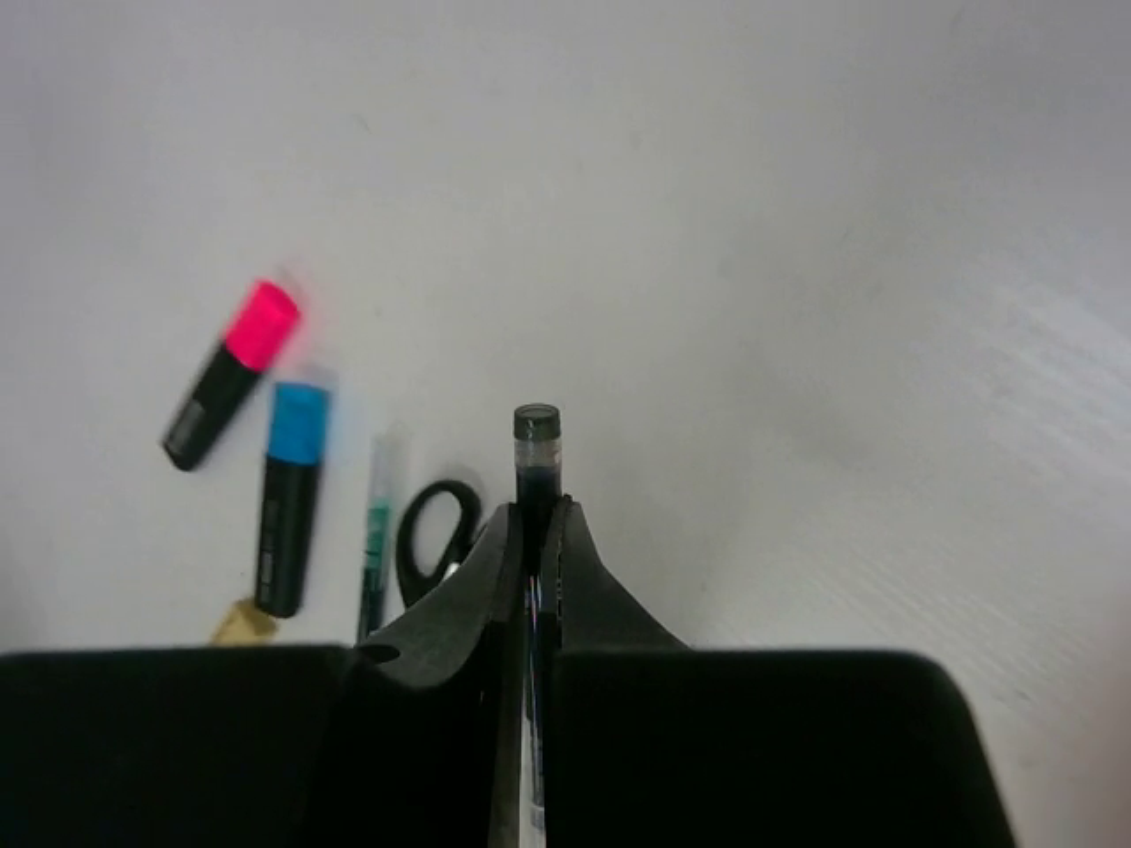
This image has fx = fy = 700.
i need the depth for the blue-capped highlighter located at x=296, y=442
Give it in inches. 11.4 in
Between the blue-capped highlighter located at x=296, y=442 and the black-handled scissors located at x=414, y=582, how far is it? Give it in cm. 7.8 cm
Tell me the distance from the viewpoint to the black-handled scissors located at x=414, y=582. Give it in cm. 27.4 cm
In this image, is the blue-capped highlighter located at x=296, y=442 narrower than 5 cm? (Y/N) Y
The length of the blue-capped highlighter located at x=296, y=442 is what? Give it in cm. 10.3 cm
